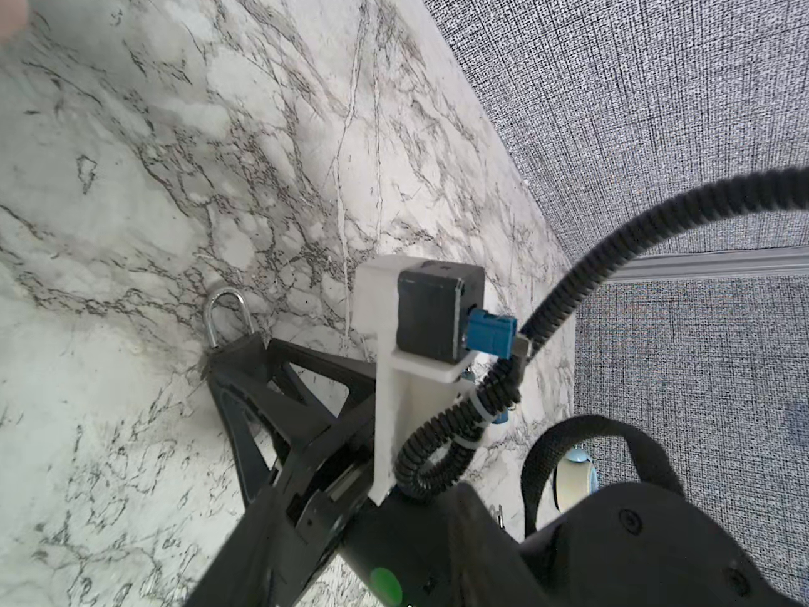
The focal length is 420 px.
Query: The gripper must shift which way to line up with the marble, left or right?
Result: Left
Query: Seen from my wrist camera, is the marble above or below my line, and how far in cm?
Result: 5.0 centimetres up
